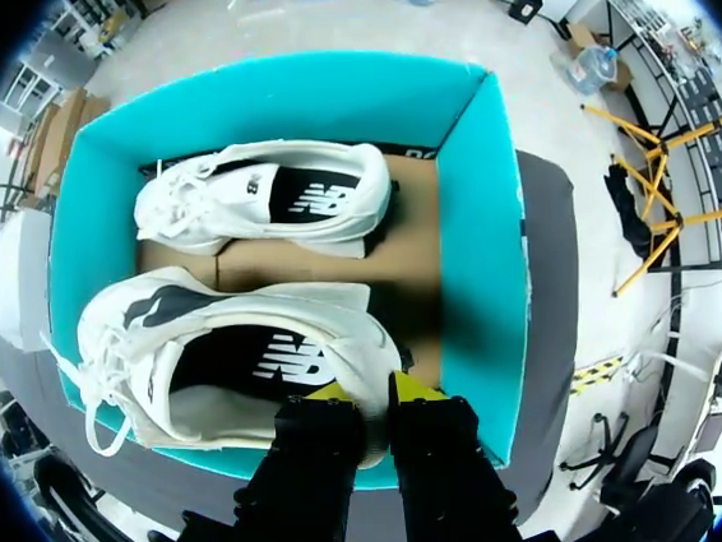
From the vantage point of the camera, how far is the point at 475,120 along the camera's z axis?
0.585 feet

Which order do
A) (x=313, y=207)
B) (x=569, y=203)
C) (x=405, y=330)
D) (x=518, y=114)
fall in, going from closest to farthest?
(x=313, y=207) < (x=405, y=330) < (x=569, y=203) < (x=518, y=114)

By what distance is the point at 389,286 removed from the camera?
281 mm

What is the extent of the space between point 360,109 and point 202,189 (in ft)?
0.498

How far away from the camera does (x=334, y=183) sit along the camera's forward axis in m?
0.238

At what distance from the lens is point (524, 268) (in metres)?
0.134

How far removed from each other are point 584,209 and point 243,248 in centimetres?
164.0

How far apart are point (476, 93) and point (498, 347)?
7.66 inches

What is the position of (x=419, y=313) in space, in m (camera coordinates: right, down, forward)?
(0.061, 0.045, 0.280)

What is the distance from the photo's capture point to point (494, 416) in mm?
154

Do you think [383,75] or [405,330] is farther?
[405,330]

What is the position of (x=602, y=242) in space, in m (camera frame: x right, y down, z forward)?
(1.406, -0.177, 1.101)

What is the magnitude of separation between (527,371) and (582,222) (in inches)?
52.81

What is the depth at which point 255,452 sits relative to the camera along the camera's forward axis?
15.1cm

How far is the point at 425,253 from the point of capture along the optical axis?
0.927ft

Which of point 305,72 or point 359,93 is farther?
point 359,93

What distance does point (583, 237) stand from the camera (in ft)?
3.591
